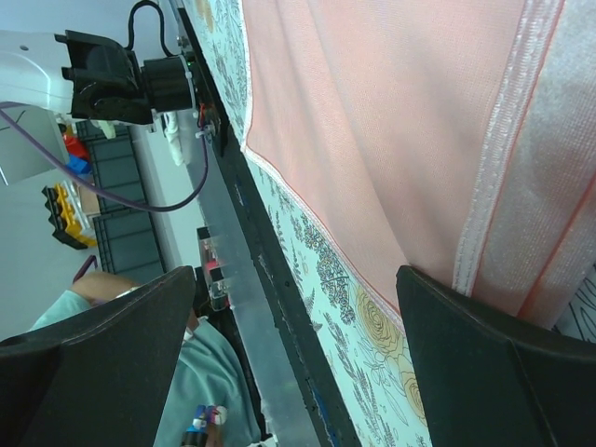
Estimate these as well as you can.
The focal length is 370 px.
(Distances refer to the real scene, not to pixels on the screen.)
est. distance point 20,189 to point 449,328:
3.150 m
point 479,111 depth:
0.097 m
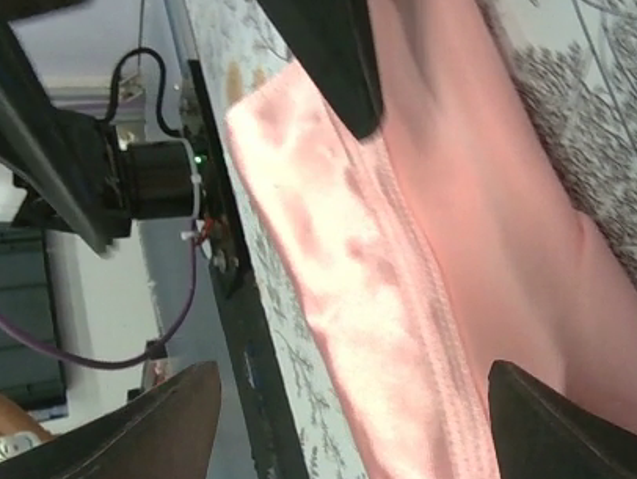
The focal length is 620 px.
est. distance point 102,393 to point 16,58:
2.329 m
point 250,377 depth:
0.476 m
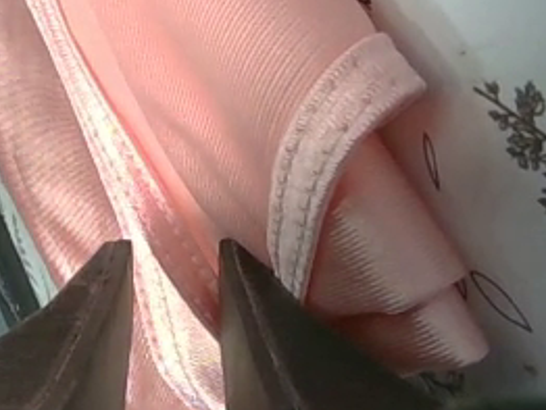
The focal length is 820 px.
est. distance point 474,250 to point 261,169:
0.032 m
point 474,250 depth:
0.101 m
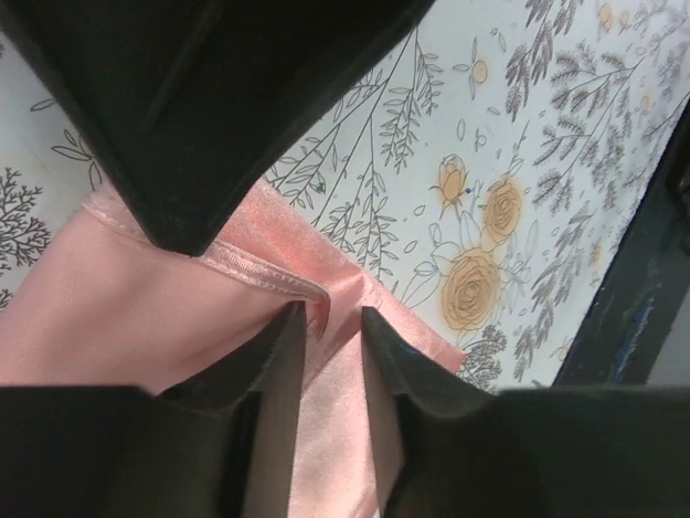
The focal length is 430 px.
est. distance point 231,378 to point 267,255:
0.053 m
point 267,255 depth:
0.130 m
